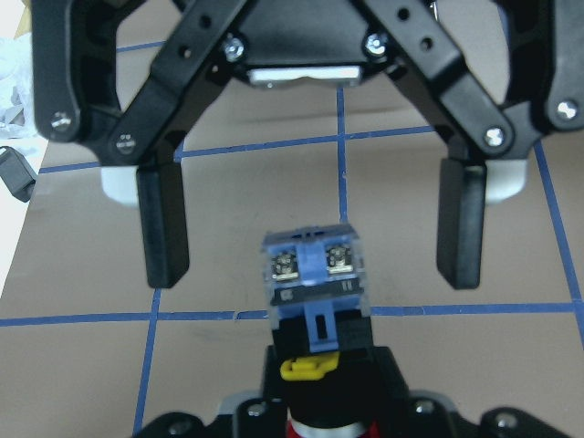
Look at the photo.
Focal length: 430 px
Give me the range from the camera to the point at (494, 199). Report lengths in centimeters.
about 12.9 centimetres
Which one is deeper in the image, the point at (437, 26) or the point at (333, 112)?
the point at (333, 112)
Determine whether the point at (89, 57) is positioned at a distance of less than 6 centimetres from the camera.
no
